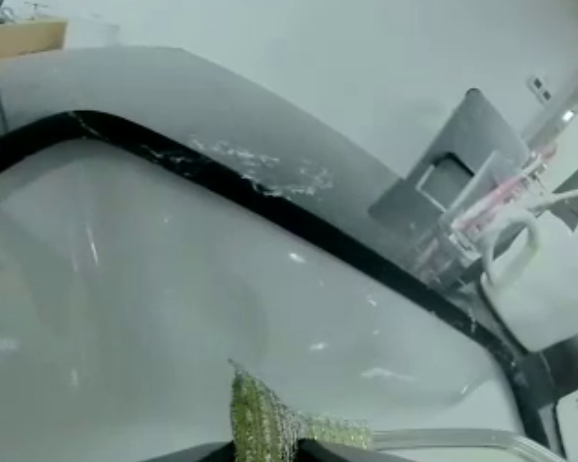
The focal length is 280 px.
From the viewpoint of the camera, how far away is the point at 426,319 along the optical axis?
0.519 ft

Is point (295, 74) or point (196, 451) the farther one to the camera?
point (295, 74)

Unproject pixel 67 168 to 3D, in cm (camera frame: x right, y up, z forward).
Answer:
(-9.7, 3.3, 10.7)

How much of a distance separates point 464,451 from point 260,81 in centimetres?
42.6

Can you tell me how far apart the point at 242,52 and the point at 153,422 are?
1.345 ft

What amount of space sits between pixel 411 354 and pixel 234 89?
0.280 meters

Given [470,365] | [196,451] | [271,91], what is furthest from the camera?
[271,91]

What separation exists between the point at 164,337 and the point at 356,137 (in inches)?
14.08

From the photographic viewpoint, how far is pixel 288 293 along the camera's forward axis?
0.471 feet

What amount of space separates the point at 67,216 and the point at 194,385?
10.4 centimetres

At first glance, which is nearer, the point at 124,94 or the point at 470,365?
the point at 124,94

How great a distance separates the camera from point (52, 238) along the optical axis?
102 mm

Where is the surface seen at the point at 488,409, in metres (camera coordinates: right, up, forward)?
(0.150, -0.121, 0.150)

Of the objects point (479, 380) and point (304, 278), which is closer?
point (304, 278)

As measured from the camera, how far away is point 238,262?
0.137 meters

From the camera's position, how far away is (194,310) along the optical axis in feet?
0.436

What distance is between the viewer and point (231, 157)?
136mm

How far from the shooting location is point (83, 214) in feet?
0.369

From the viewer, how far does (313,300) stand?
0.146 meters

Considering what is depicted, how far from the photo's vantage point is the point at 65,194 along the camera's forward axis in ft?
0.350

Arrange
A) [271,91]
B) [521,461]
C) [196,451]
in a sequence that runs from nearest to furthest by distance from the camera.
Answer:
[196,451], [521,461], [271,91]

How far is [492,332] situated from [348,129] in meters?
0.309

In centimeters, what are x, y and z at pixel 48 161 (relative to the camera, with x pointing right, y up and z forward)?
(-10.0, 3.5, 9.8)
